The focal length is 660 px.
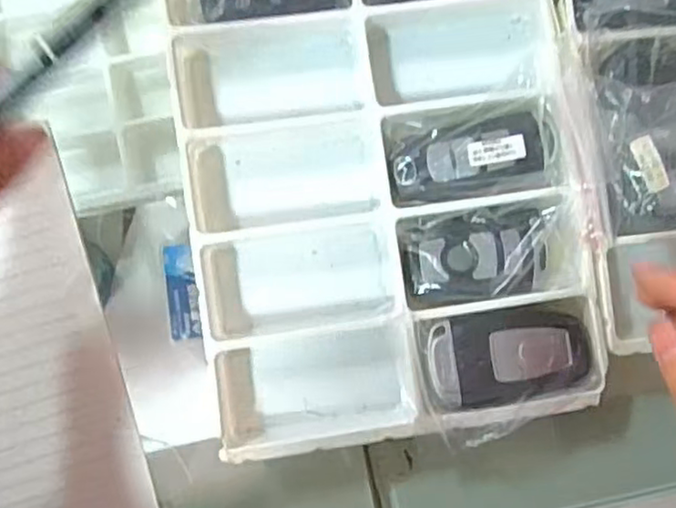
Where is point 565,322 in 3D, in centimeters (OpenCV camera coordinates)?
(10.3, 3.1, 29.2)

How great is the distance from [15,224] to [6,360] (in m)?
0.061

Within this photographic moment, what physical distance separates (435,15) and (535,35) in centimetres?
4.8

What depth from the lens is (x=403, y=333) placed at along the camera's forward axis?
0.286 m

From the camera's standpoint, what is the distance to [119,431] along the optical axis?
1.001ft

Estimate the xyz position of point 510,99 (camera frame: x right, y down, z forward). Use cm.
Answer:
(7.8, -6.9, 29.0)

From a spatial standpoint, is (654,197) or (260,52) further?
(260,52)

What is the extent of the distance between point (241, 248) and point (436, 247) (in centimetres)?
9.0

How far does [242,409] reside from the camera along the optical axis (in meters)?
0.304

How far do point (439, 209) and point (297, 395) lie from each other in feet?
0.352

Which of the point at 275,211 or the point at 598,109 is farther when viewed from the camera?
the point at 275,211

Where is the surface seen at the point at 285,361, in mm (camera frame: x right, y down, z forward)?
(-24, 50, 306)

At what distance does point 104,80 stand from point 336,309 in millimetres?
269

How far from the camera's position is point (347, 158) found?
31.3 centimetres

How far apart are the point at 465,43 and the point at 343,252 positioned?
0.115m

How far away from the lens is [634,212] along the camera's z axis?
0.288 metres

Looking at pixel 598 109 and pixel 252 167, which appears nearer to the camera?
pixel 598 109

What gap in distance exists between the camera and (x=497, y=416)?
0.923ft

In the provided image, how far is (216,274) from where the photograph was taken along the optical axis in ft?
1.011

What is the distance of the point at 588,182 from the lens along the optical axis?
284 mm

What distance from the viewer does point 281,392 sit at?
0.304 metres
